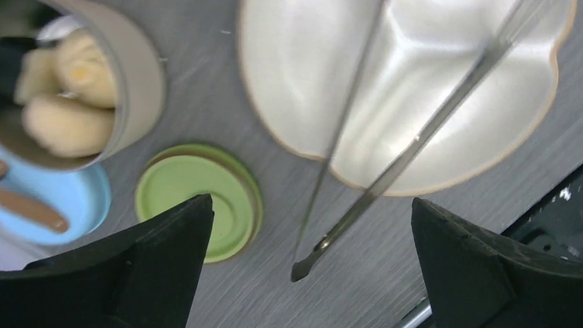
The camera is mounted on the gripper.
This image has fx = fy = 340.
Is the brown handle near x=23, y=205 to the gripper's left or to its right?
Should be left.
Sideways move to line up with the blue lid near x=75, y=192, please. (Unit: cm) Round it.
Roughly 21cm left.
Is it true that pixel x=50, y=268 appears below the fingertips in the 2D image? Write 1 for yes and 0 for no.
1.
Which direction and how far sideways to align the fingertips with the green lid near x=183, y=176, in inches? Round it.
For the green lid near x=183, y=176: 4in left.
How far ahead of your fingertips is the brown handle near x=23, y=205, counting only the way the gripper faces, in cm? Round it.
7cm in the pointing direction.
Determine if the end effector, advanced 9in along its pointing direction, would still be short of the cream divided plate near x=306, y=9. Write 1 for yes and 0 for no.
0
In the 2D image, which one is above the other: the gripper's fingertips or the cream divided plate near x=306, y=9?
In the 2D image, the cream divided plate near x=306, y=9 is above the gripper's fingertips.
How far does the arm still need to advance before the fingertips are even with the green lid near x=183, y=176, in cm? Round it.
Still 10cm.
